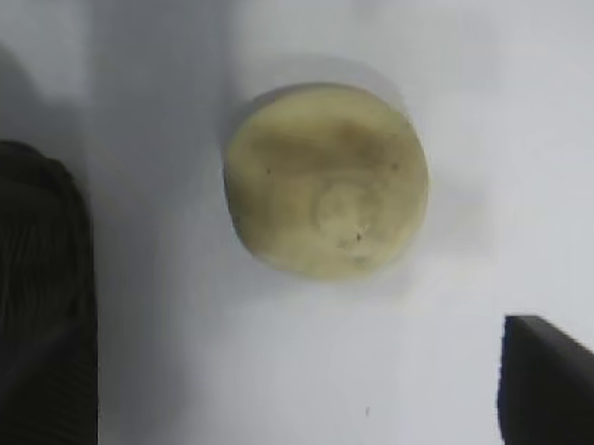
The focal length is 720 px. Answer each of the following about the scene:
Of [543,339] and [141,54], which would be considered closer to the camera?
[543,339]

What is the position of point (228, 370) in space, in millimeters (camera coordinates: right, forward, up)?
(-23, 252, -51)

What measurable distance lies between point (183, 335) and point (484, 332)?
0.328ft

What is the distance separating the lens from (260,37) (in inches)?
9.36

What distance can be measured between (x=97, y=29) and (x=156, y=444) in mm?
144

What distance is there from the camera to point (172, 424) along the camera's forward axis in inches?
10.06

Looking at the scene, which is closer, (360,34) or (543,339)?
(543,339)

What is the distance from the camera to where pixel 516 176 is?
0.768 ft

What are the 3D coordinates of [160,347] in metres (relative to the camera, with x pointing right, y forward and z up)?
(-0.047, 0.253, -0.043)

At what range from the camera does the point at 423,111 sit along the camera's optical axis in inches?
9.29

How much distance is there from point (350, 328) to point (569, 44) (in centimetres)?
11.4

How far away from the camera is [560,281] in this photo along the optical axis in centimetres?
23.4

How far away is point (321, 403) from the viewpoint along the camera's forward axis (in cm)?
24.8

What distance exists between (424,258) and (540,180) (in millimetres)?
44

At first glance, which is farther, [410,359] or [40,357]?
[410,359]

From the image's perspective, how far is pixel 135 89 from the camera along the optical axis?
24.0 cm

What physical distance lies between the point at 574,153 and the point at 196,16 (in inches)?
5.08

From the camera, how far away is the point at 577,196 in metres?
0.232

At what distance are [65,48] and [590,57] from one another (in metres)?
0.169

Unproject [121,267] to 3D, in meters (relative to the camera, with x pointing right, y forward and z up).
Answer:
(-0.060, 0.249, -0.015)

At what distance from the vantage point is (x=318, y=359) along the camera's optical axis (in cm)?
24.7
